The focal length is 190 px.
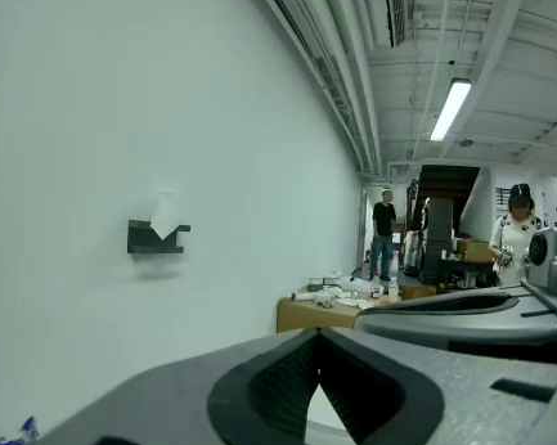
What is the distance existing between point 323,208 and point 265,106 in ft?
3.98

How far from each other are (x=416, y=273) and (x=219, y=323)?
14.057 feet

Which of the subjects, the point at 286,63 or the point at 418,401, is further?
the point at 286,63

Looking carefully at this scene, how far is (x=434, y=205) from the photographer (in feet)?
9.41

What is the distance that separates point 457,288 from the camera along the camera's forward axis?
226.8 centimetres

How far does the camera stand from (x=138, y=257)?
56.2 cm

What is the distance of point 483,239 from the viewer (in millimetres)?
2522

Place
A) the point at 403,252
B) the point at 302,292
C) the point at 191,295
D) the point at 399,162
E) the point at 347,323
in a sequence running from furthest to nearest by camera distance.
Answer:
the point at 403,252 → the point at 399,162 → the point at 302,292 → the point at 347,323 → the point at 191,295

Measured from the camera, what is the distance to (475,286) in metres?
2.27

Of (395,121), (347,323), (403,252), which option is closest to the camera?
(347,323)

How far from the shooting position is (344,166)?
8.692 ft

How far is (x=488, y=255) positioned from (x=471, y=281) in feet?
1.79

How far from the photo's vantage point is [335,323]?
3.565ft

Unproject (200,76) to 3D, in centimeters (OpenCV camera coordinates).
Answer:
(-32.3, -56.5, 65.9)

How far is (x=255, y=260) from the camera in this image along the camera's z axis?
1.08 m

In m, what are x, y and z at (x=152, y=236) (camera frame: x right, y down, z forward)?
(-0.396, 0.038, 0.574)

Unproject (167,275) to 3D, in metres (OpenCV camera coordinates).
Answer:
(-0.397, 0.182, 0.650)

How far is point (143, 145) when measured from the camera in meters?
0.54

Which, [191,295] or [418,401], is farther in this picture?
[191,295]

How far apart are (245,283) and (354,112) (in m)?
2.08

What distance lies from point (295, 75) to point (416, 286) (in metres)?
3.53

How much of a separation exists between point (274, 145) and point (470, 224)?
4.71 m

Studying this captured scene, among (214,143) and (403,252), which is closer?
(214,143)
